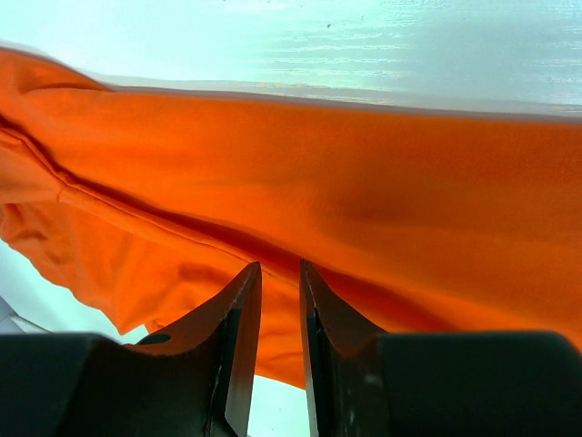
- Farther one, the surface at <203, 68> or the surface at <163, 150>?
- the surface at <163, 150>
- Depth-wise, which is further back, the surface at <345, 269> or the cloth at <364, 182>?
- the surface at <345, 269>
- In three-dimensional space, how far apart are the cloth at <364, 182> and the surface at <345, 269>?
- 5.2 cm
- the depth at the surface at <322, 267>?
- 19.0 cm
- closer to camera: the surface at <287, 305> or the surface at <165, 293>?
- the surface at <287, 305>
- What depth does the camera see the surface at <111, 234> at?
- 28.1 cm
